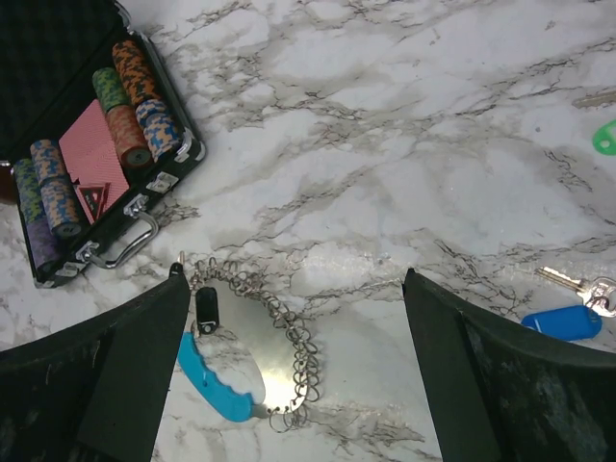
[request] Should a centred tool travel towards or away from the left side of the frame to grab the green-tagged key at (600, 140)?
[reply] away from
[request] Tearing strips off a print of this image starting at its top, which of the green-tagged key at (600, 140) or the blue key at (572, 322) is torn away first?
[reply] the green-tagged key
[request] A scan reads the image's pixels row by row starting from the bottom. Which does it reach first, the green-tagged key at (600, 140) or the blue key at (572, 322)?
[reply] the blue key
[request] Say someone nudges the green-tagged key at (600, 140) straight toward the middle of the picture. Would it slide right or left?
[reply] left
